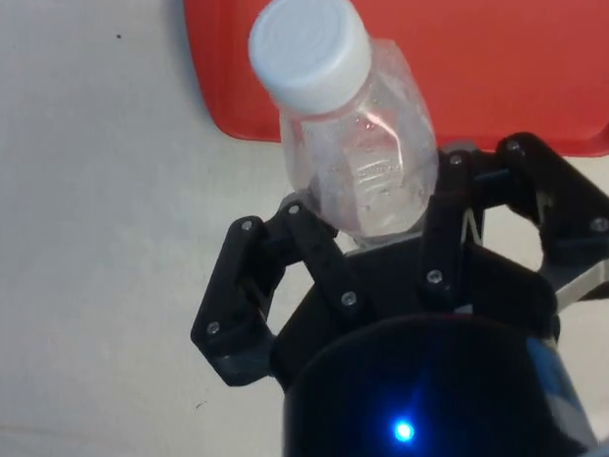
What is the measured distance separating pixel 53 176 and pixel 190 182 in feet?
0.337

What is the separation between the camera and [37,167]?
1.498 feet

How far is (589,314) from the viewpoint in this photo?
2.189 feet

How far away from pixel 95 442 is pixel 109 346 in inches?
6.17

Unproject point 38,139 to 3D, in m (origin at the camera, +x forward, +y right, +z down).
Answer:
(0.443, -0.195, -0.066)

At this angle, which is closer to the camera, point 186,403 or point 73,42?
point 73,42

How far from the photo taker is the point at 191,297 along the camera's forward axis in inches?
22.04

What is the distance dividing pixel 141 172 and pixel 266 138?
10.3 centimetres

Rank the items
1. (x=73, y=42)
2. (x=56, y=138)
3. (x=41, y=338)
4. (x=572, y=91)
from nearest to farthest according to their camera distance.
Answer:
(x=73, y=42) → (x=56, y=138) → (x=572, y=91) → (x=41, y=338)

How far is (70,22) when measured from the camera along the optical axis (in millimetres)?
399

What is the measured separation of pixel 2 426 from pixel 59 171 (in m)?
0.326

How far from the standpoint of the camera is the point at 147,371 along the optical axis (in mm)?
611

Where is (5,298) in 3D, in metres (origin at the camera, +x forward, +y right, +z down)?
(0.526, -0.262, 0.061)

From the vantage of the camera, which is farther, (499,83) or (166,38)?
(499,83)

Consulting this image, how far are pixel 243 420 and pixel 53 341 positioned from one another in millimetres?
234

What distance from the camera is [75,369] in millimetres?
592

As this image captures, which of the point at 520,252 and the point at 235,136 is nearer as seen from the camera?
the point at 235,136

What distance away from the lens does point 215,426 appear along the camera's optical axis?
0.683 metres

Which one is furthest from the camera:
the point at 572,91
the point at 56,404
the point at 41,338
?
the point at 56,404

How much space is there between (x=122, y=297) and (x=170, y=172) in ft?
0.464

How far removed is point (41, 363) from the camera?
580 millimetres

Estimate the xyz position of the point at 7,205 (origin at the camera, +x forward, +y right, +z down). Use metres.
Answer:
(0.472, -0.233, -0.018)

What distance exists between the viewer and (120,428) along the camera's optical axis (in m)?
0.658
